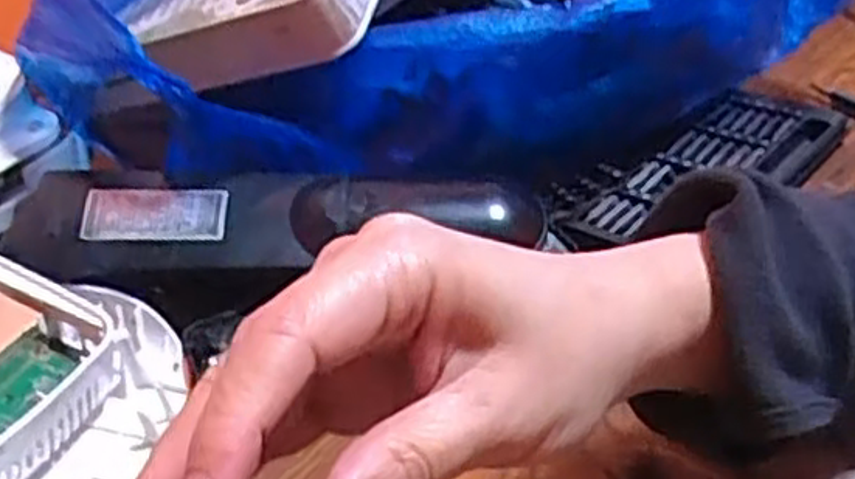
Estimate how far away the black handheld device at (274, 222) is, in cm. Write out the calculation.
Edges: (7, 229), (547, 229)
True size ≈ 21.2 cm
Size in pixels = 547 - 7 = 540 px
Focal length ≈ 1030 px
Depth = focal length · true size / size in pixels = 1030 · 21.2 / 540 = 40.4 cm
